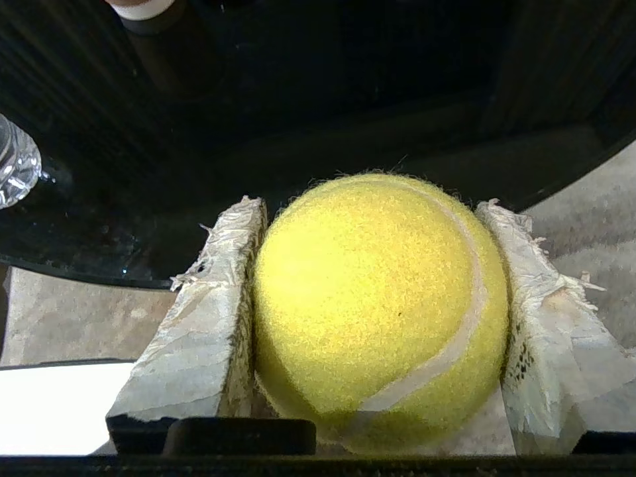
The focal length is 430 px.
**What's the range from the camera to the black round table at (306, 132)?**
Somewhere near 300 millimetres.

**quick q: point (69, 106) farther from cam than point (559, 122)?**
yes

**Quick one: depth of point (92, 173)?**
Around 310 millimetres.

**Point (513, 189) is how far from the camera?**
Its depth is about 265 millimetres.

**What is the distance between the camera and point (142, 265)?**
Roughly 279 millimetres from the viewpoint.

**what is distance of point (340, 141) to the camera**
294 millimetres, roughly.

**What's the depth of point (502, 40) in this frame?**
307 millimetres, roughly.

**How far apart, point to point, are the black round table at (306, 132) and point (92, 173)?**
The distance is about 157 millimetres.

